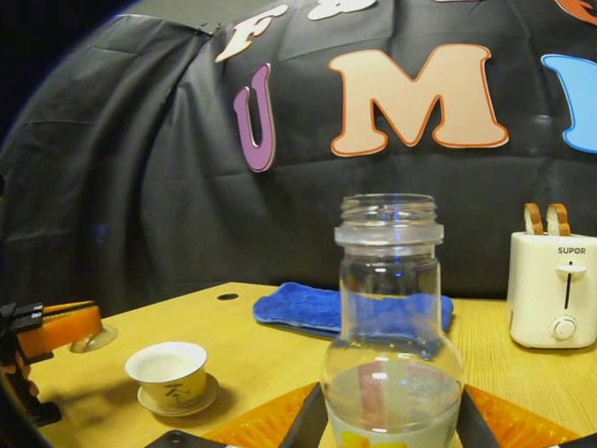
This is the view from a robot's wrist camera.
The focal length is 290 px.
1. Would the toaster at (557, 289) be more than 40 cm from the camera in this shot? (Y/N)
N
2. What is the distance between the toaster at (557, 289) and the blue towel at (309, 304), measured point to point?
37.7 cm
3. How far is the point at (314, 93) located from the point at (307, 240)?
44.2 cm
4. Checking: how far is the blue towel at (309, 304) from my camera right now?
45.9 cm
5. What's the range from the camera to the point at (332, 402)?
9.5 cm
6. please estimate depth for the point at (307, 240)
72.9 cm
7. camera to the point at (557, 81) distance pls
32.6 cm
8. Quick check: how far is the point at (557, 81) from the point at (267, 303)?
77.8 cm
